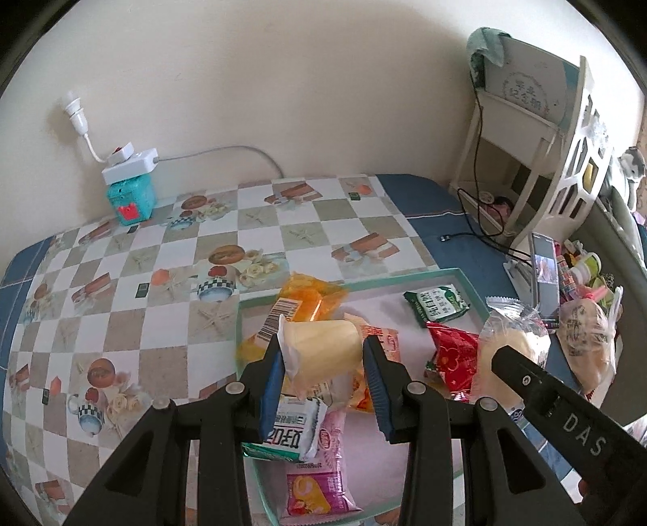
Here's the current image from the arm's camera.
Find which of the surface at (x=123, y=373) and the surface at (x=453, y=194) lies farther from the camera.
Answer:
The surface at (x=453, y=194).
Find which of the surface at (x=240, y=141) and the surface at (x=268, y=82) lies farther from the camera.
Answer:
The surface at (x=240, y=141).
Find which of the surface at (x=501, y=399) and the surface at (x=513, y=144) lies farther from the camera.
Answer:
The surface at (x=513, y=144).
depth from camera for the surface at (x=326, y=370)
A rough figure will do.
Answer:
Roughly 11 centimeters.
